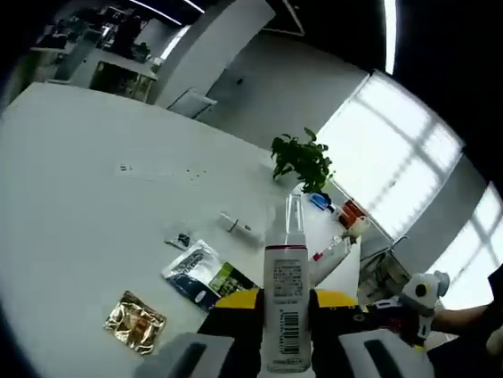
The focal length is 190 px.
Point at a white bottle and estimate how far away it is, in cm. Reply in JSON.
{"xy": [285, 303], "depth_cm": 10.0}
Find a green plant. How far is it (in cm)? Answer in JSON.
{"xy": [304, 160], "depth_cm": 91.8}
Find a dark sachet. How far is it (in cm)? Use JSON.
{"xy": [204, 275], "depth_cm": 26.9}
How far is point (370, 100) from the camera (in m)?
2.125
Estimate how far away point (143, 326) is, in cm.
14.1
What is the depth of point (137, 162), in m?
0.351
